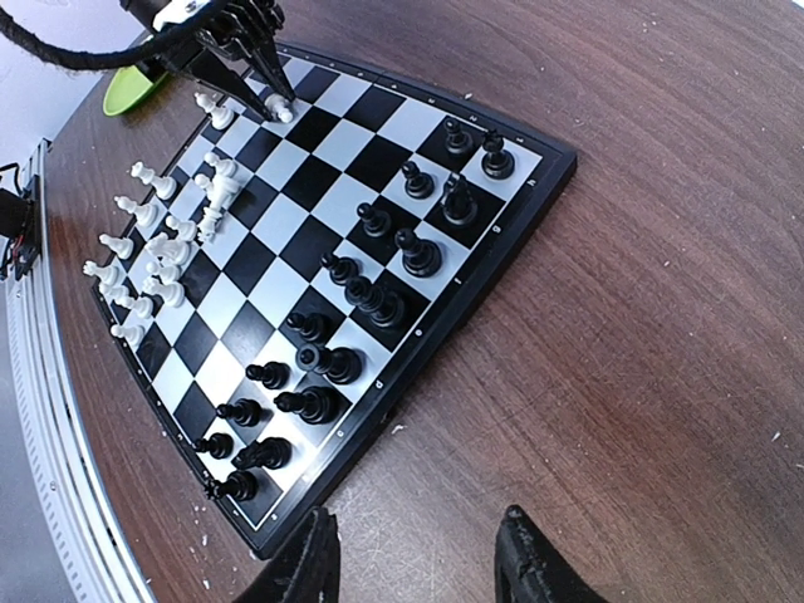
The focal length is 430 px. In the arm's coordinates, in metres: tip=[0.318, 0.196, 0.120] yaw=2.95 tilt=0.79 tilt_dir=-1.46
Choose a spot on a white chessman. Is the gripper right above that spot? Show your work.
White chessman: pixel (163, 185)
Going straight down, the gripper lands at: (481, 482)
Offset right in the picture ≈ -0.229 m
Offset up in the picture ≈ 0.205 m
Picture right, in the arm's axes = (cos(yaw), sin(yaw)) = (cos(2.95), sin(2.95)) = (-0.982, 0.190)
Picture up, in the arm's axes = (-sin(yaw), cos(yaw)) = (-0.190, -0.982)
Move = offset right × picture right + offset up × picture up = -0.229 × (-0.982, 0.190) + 0.205 × (-0.190, -0.982) = (0.186, -0.245) m
Goal = tip + move = (0.318, 0.196) + (0.186, -0.245) = (0.504, -0.049) m
Distance to move = √(0.186² + (-0.245)²) = 0.308 m
Lined up (within 0.02 m)? 0.308 ≥ 0.02, so no
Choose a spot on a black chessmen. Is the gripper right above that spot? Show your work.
Black chessmen: pixel (420, 251)
Going straight down, the gripper lands at: (481, 482)
Offset right in the picture ≈ -0.019 m
Offset up in the picture ≈ 0.107 m
Picture right, in the arm's axes = (cos(yaw), sin(yaw)) = (cos(2.95), sin(2.95)) = (-0.982, 0.190)
Picture up, in the arm's axes = (-sin(yaw), cos(yaw)) = (-0.190, -0.982)
Move = offset right × picture right + offset up × picture up = -0.019 × (-0.982, 0.190) + 0.107 × (-0.190, -0.982) = (-0.002, -0.109) m
Goal = tip + move = (0.318, 0.196) + (-0.002, -0.109) = (0.316, 0.087) m
Distance to move = √((-0.002)² + (-0.109)²) = 0.109 m
Lined up (within 0.02 m)? 0.109 ≥ 0.02, so no
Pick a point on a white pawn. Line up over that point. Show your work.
White pawn: pixel (143, 212)
Going straight down, the gripper lands at: (481, 482)
Offset right in the picture ≈ -0.248 m
Offset up in the picture ≈ 0.184 m
Picture right, in the arm's axes = (cos(yaw), sin(yaw)) = (cos(2.95), sin(2.95)) = (-0.982, 0.190)
Picture up, in the arm's axes = (-sin(yaw), cos(yaw)) = (-0.190, -0.982)
Move = offset right × picture right + offset up × picture up = -0.248 × (-0.982, 0.190) + 0.184 × (-0.190, -0.982) = (0.209, -0.228) m
Goal = tip + move = (0.318, 0.196) + (0.209, -0.228) = (0.527, -0.032) m
Distance to move = √(0.209² + (-0.228)²) = 0.309 m
Lined up before moving (within 0.02 m)? 0.309 ≥ 0.02, so no
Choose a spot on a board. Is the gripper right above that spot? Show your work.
Board: pixel (367, 119)
Going straight down, the gripper lands at: (481, 482)
Offset right in the picture ≈ -0.054 m
Offset up in the picture ≈ 0.211 m
Picture right, in the arm's axes = (cos(yaw), sin(yaw)) = (cos(2.95), sin(2.95)) = (-0.982, 0.190)
Picture up, in the arm's axes = (-sin(yaw), cos(yaw)) = (-0.190, -0.982)
Move = offset right × picture right + offset up × picture up = -0.054 × (-0.982, 0.190) + 0.211 × (-0.190, -0.982) = (0.013, -0.217) m
Goal = tip + move = (0.318, 0.196) + (0.013, -0.217) = (0.331, -0.021) m
Distance to move = √(0.013² + (-0.217)²) = 0.217 m
Lined up (within 0.02 m)? 0.217 ≥ 0.02, so no
